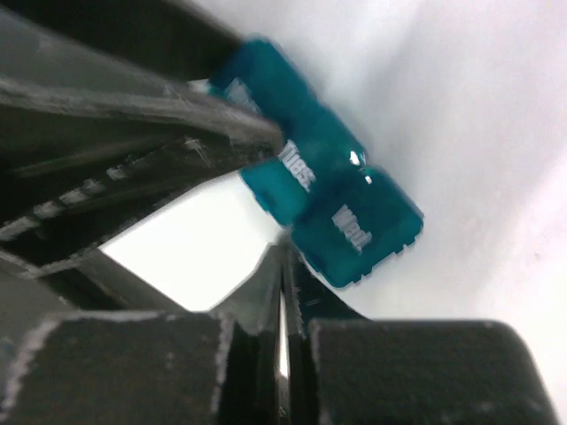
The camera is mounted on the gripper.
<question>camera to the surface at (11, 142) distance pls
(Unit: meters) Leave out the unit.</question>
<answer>0.073</answer>
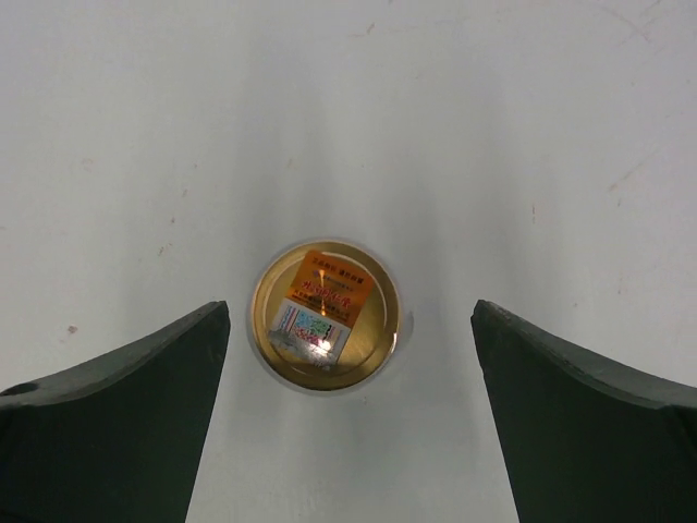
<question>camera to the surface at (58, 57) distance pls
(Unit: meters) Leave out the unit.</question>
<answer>0.231</answer>
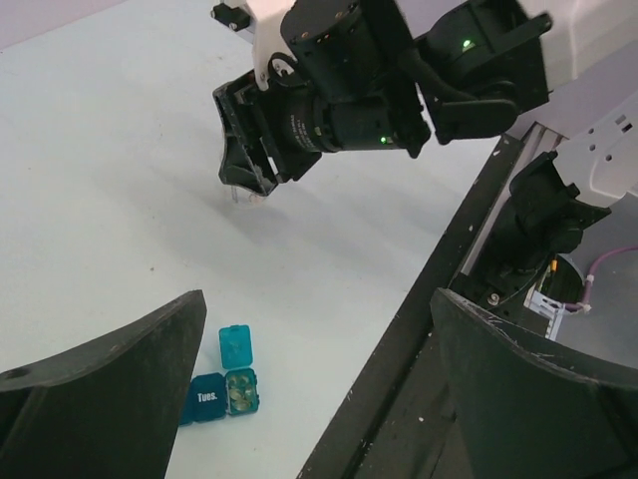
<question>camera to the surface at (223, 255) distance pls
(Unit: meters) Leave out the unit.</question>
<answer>0.449</answer>
